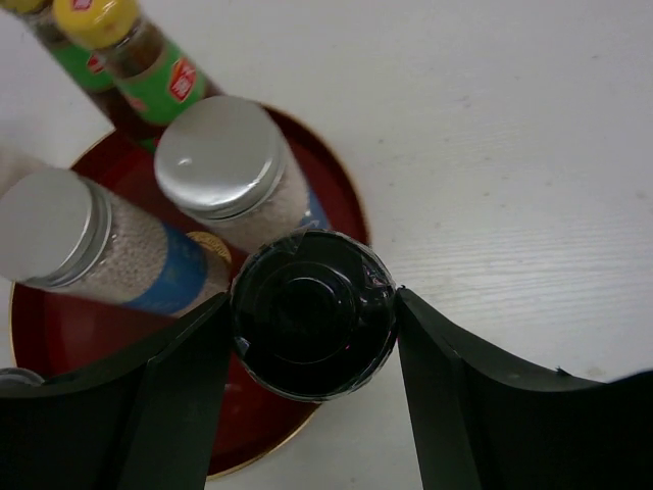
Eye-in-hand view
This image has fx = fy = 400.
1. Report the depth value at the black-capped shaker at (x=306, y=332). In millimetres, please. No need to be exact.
129 millimeters.
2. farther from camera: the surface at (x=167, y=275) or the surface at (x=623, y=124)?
The surface at (x=623, y=124).
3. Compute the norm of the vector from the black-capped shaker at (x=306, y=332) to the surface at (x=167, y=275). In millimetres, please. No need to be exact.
140 millimeters.
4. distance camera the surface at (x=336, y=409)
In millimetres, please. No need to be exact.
282 millimeters.
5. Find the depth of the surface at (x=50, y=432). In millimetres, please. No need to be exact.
52 millimeters.
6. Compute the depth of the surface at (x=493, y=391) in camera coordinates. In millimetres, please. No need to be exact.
60 millimeters.
